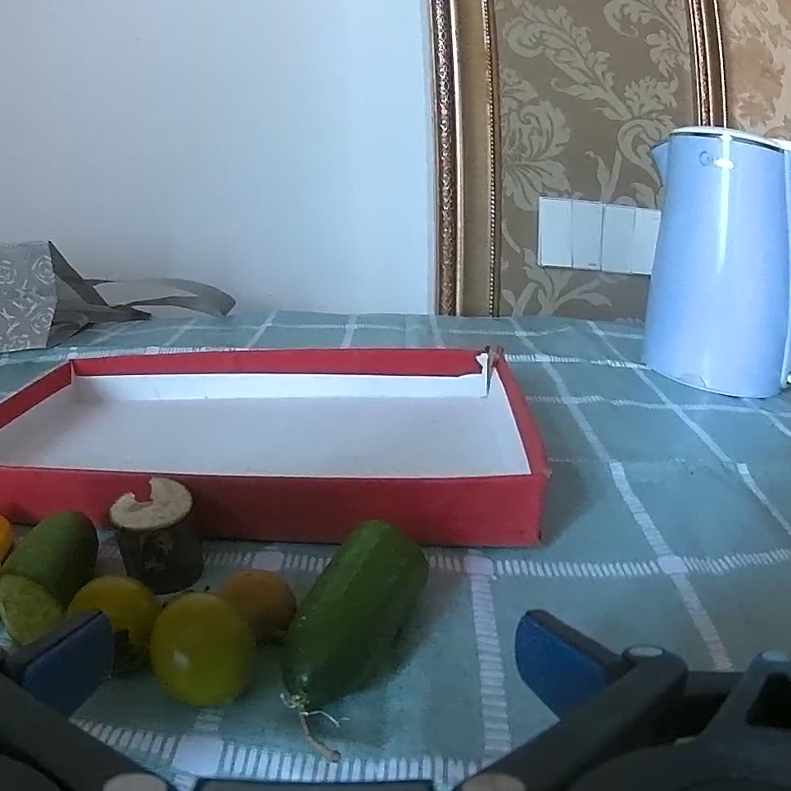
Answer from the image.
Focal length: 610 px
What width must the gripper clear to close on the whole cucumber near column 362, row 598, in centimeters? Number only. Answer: 3.3
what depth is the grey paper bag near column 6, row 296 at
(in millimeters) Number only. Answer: 584
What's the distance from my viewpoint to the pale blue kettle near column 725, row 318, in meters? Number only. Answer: 0.424
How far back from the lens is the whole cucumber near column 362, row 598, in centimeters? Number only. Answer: 19.3
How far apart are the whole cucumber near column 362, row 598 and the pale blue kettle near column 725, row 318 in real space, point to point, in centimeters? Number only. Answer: 44.2
